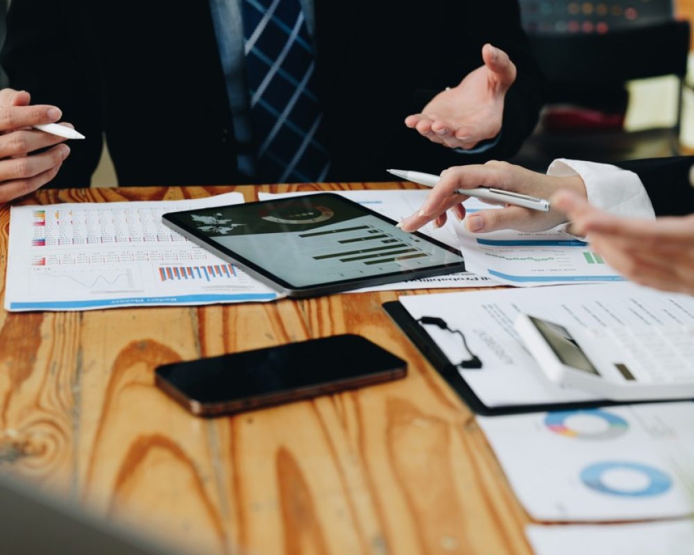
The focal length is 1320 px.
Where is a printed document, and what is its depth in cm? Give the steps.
Location: (398, 212)
Opposite edges: (260, 193), (497, 285)
Size in the image = sqrt((497 - 260)^2 + (285 - 193)^2) = 254 px
Real size: about 21.2 cm
Depth = focal length * real size / size in the image = 1320 * 21.2 / 254 = 110.2 cm
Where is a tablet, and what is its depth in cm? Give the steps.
Location: (316, 245)
Opposite edges: (164, 222), (463, 263)
Size in the image = sqrt((463 - 164)^2 + (263 - 222)^2) = 302 px
Real size: about 22.8 cm
Depth = focal length * real size / size in the image = 1320 * 22.8 / 302 = 99.7 cm
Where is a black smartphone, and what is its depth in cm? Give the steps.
Location: (278, 374)
Opposite edges: (157, 386), (401, 359)
Size in the image = sqrt((401 - 157)^2 + (386 - 359)^2) = 245 px
Real size: about 14.8 cm
Depth = focal length * real size / size in the image = 1320 * 14.8 / 245 = 79.7 cm
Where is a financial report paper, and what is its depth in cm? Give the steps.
Location: (532, 257)
Opposite edges: (460, 248), (622, 278)
Size in the image = sqrt((622 - 460)^2 + (278 - 248)^2) = 165 px
Real size: about 12.5 cm
Depth = focal length * real size / size in the image = 1320 * 12.5 / 165 = 100.0 cm
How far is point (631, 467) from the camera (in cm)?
72.6
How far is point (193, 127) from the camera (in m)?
1.333
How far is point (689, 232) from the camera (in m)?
0.715
